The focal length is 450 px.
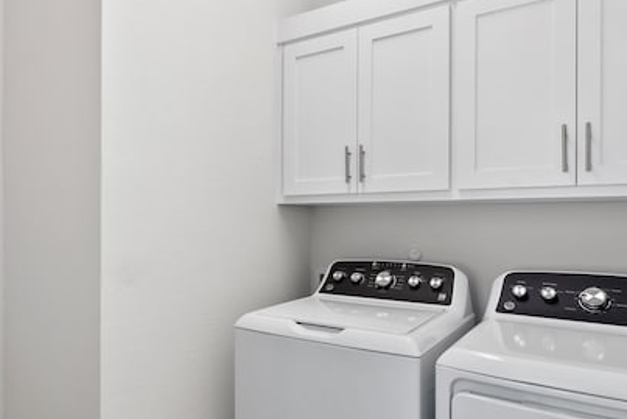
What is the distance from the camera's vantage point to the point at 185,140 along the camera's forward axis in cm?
159

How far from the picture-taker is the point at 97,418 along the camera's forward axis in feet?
4.19

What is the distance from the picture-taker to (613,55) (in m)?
1.43

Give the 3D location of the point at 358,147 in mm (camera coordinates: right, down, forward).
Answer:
(181, -255, 1878)

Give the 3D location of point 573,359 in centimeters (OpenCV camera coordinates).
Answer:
(68, 40, 121)

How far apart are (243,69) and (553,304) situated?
1.46 m

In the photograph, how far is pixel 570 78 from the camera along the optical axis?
1.49m

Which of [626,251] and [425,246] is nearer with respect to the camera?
[626,251]

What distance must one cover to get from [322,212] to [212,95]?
0.85 meters

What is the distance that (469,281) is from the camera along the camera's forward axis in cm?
193

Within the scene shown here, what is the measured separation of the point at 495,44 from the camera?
1611 mm

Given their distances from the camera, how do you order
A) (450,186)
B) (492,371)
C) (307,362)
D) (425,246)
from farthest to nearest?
(425,246), (450,186), (307,362), (492,371)

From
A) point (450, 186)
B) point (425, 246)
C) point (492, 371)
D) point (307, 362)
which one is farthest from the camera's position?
point (425, 246)

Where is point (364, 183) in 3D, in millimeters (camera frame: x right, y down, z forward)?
(205, -106, 1855)

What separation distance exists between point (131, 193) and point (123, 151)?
0.13m

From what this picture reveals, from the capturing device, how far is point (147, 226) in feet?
4.70

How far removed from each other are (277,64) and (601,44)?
4.01 ft

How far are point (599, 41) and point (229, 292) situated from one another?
151cm

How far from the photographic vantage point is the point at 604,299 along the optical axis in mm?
1511

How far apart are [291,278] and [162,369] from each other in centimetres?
82

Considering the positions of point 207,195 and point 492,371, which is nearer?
point 492,371

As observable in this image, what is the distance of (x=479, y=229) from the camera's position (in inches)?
75.5

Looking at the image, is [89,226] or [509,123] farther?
[509,123]
